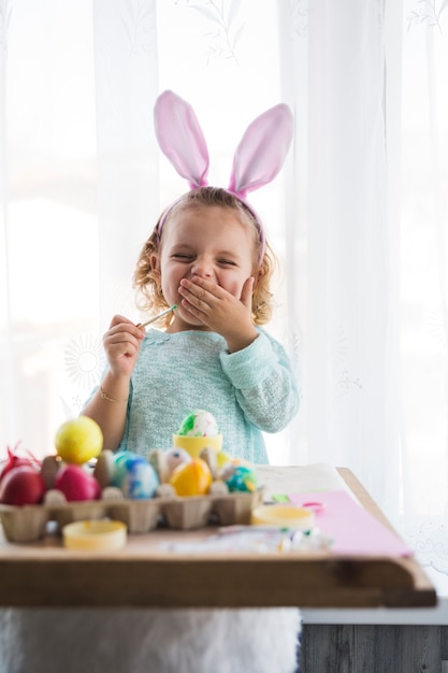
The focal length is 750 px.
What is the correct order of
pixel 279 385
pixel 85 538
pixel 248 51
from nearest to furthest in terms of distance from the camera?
1. pixel 85 538
2. pixel 279 385
3. pixel 248 51

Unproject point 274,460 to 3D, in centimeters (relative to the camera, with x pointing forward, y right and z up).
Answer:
(137, 9, -23)

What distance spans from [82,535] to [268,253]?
31.8 inches

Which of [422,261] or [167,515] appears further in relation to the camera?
[422,261]

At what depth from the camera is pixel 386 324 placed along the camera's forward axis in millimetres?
1314

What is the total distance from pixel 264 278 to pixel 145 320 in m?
0.23

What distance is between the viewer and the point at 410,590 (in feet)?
1.86

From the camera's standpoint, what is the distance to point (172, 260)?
120 centimetres

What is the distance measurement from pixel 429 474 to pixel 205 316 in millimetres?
524

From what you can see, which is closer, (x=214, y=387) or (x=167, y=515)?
(x=167, y=515)

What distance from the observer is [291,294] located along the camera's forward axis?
1.32m

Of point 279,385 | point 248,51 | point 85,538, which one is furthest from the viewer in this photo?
point 248,51

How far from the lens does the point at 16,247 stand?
54.1 inches

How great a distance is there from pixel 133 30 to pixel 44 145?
0.26 m

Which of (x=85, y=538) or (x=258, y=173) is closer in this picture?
(x=85, y=538)

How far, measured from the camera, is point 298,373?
51.9 inches

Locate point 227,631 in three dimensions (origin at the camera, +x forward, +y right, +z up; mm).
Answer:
(659, 3, -260)

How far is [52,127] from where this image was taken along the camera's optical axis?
1.37 m

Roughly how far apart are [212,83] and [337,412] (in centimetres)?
63

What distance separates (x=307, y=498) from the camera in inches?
31.6

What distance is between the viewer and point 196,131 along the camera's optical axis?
1.19 meters

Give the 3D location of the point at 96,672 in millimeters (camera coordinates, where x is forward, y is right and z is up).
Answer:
(647, -111, -291)

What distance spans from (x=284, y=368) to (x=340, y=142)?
1.45 feet
